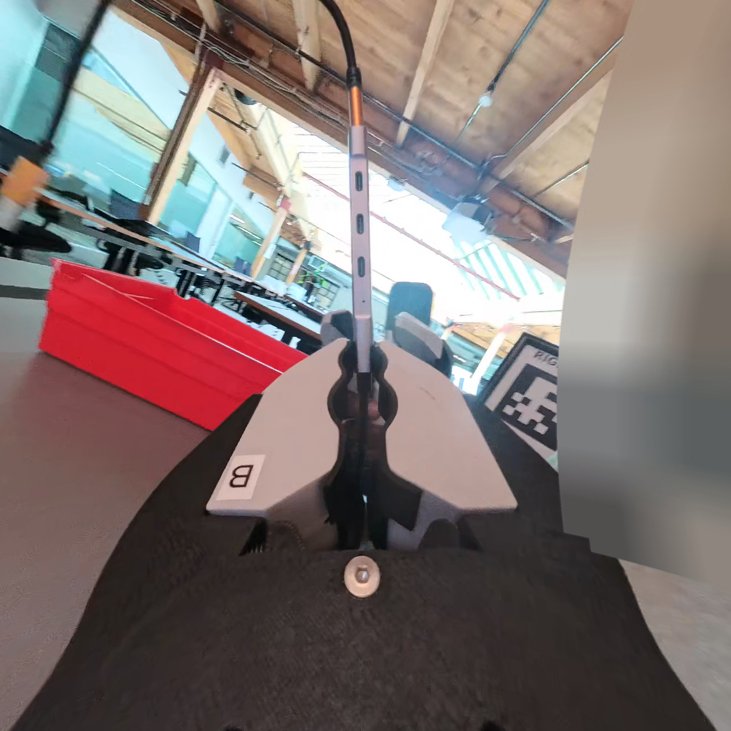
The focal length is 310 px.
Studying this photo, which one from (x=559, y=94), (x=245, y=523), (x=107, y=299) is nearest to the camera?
(x=245, y=523)

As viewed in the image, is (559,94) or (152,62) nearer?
(559,94)

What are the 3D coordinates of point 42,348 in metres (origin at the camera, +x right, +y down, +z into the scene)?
(-0.358, -0.019, 0.340)

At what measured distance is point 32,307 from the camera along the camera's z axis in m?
0.439

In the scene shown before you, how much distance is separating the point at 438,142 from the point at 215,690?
4.280 m

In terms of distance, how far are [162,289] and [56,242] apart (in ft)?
8.745

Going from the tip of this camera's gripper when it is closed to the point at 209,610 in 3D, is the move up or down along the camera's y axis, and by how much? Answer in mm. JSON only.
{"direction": "down", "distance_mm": 46}

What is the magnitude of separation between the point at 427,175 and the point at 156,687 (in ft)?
16.047

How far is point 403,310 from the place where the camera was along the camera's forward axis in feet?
0.972

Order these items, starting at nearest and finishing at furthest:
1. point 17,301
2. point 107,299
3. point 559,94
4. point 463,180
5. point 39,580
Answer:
point 39,580 < point 107,299 < point 17,301 < point 559,94 < point 463,180

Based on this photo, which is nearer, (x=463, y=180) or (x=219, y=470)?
(x=219, y=470)

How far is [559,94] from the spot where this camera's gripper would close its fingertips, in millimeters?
3776

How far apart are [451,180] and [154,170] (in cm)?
383.0

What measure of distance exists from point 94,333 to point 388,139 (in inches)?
188.79

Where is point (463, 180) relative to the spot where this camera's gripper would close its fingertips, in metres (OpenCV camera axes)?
(1.303, -2.441, 3.915)

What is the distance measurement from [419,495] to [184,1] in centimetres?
600.7

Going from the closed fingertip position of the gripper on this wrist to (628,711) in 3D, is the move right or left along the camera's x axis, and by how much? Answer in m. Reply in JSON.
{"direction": "right", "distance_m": 0.033}

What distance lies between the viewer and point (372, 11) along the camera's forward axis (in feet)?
9.103

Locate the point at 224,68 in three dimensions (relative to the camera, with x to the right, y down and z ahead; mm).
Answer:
(-1734, -3642, 3759)

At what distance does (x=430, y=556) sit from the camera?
0.052 metres

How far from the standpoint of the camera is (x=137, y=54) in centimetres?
411.8

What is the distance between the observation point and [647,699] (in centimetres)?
3.8

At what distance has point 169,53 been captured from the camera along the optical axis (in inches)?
172.72

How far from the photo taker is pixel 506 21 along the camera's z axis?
90.89 inches

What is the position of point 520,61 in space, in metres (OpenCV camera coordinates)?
(1.281, -2.507, 2.532)

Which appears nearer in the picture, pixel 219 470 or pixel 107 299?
pixel 219 470

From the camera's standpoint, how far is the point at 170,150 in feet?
12.720
